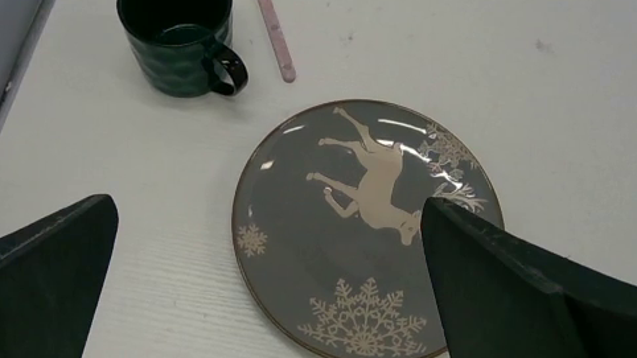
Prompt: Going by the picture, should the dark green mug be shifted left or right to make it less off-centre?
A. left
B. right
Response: B. right

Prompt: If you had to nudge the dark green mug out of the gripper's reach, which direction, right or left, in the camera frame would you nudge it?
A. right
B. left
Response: B. left

